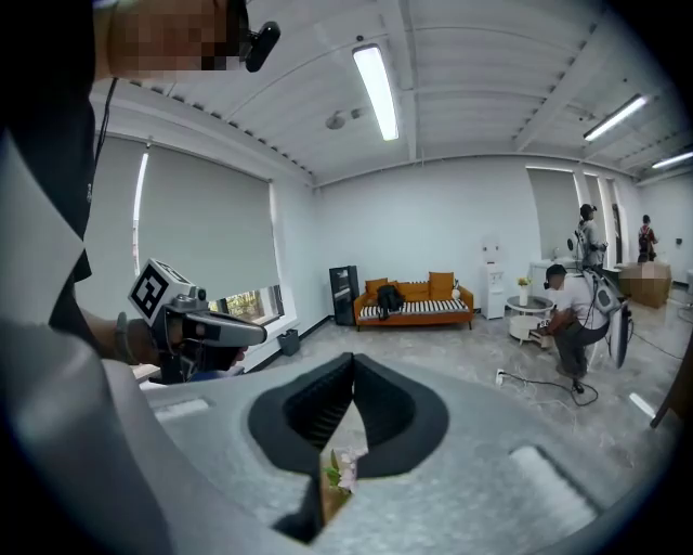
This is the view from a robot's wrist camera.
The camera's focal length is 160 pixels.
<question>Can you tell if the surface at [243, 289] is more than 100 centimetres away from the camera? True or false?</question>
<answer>true</answer>
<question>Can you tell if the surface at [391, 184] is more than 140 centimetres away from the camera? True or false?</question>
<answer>true</answer>
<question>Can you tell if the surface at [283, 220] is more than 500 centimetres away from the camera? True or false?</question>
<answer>false</answer>
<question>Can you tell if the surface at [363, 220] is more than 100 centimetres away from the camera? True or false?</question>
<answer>true</answer>
